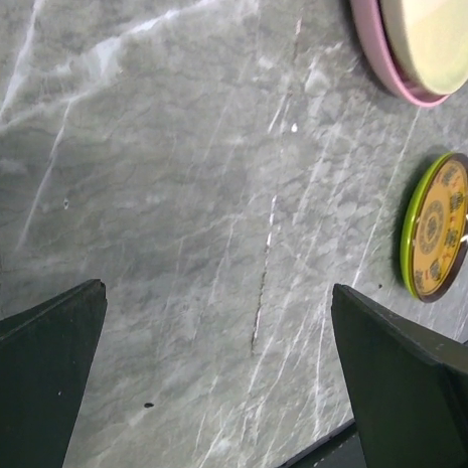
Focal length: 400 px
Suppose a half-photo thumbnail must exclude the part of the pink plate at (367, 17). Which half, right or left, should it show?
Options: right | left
left
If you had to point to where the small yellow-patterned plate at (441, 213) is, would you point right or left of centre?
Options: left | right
right
